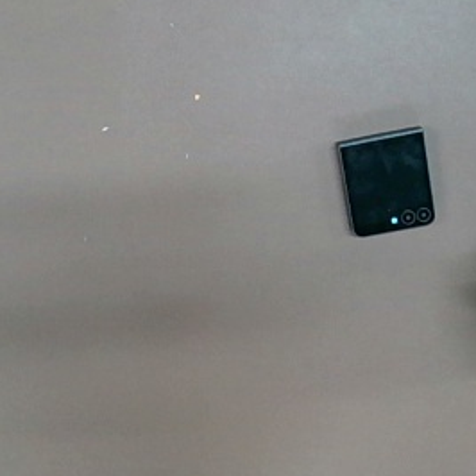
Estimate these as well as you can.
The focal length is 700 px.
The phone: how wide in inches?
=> 2.8 inches.
